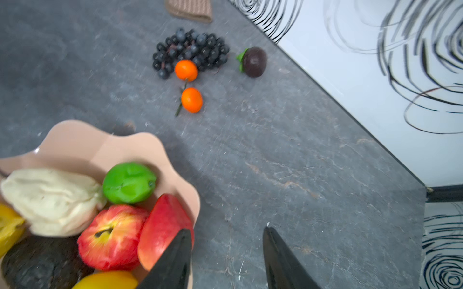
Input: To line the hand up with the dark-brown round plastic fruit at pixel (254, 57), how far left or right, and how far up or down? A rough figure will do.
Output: 7 cm right, 8 cm up
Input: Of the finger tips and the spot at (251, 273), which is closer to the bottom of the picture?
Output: the spot at (251, 273)
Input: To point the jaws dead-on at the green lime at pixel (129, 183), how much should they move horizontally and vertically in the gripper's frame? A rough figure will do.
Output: 11 cm left, 4 cm down
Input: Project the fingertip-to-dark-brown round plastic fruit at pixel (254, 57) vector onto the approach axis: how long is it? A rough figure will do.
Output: 33 cm
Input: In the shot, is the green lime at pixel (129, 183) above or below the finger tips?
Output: above
